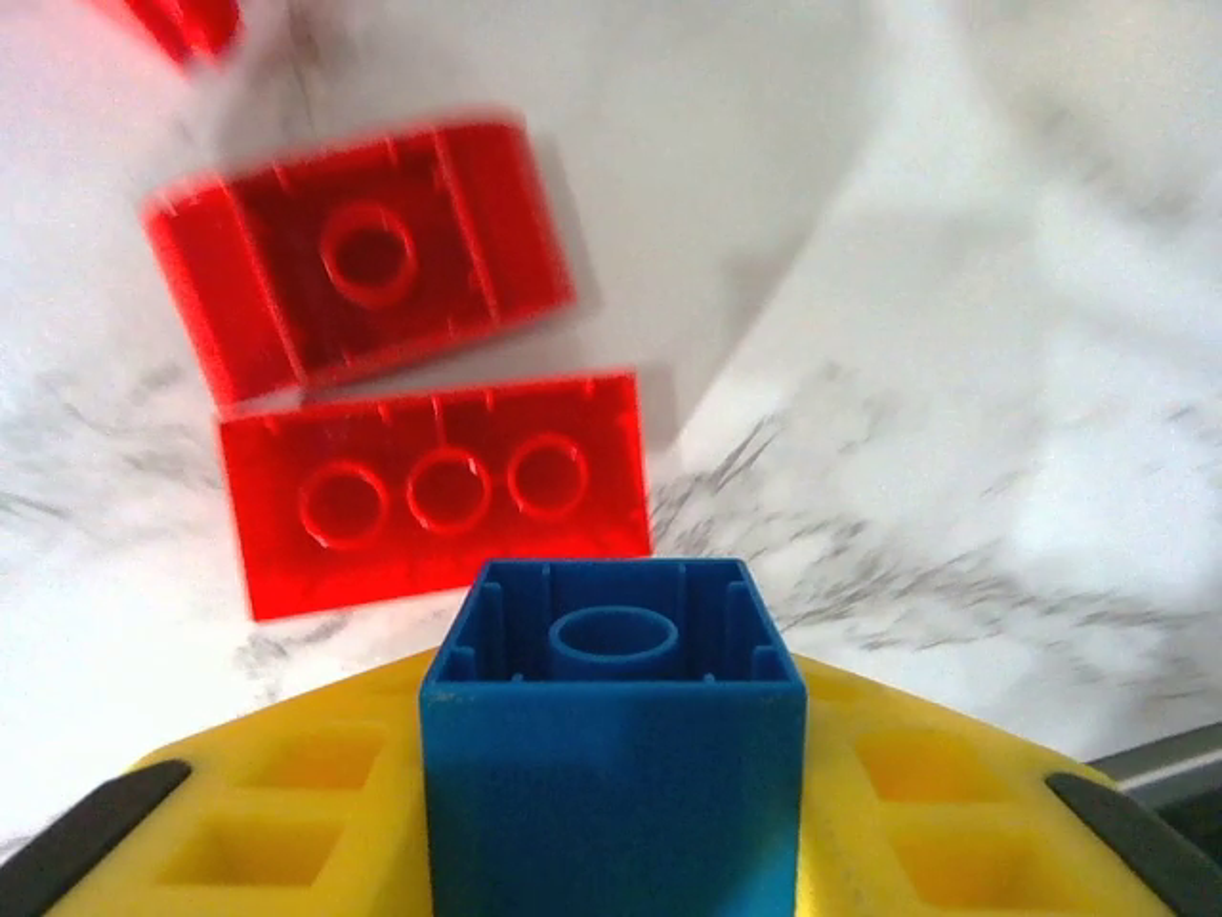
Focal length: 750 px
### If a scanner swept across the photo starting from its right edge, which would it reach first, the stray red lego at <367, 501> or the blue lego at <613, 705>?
the blue lego

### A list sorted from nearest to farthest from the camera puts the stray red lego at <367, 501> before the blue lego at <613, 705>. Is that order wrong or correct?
wrong

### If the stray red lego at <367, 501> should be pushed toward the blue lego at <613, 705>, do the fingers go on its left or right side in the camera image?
left

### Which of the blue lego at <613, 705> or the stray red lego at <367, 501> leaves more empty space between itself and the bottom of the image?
the stray red lego

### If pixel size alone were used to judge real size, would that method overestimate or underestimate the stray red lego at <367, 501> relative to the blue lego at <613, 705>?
underestimate

